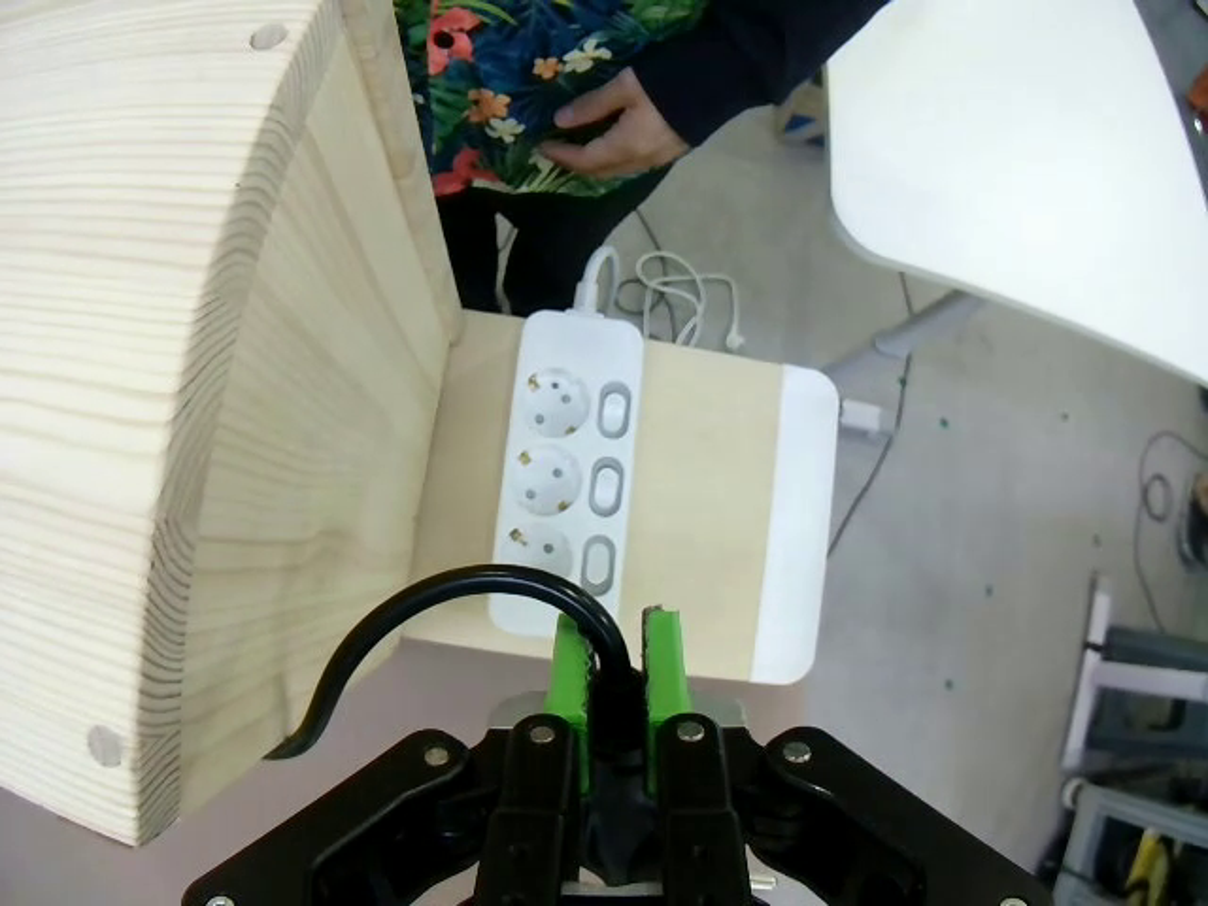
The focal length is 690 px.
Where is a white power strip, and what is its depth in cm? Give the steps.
Pixel: (576, 395)
Edge pixels: (507, 455), (631, 467)
Size in the image = sqrt((631 - 507)**2 + (467 - 455)**2) = 125 px
Physical size ~ 6.7 cm
Distance from the camera = focal length * physical size / size in the image = 690 * 6.7 / 125 = 37.0 cm
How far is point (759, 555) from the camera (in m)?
0.407
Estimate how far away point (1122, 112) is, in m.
0.598
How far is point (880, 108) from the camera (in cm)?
54.1
